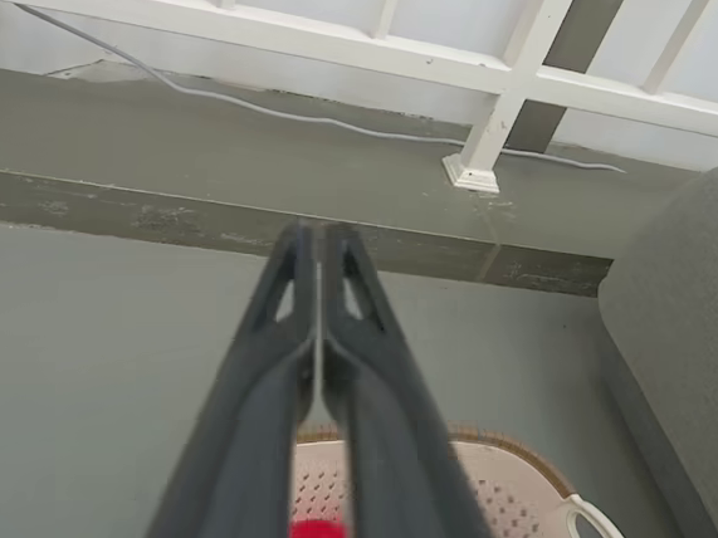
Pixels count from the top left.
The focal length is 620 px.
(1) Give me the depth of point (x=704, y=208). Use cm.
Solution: 60.4 centimeters
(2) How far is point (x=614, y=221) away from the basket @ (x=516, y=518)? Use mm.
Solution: 568 millimeters
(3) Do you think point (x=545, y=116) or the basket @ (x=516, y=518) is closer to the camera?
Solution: the basket @ (x=516, y=518)
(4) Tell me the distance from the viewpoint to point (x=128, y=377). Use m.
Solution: 0.600 meters
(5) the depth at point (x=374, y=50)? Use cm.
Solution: 74.5 centimeters
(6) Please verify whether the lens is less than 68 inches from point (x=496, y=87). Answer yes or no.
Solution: yes
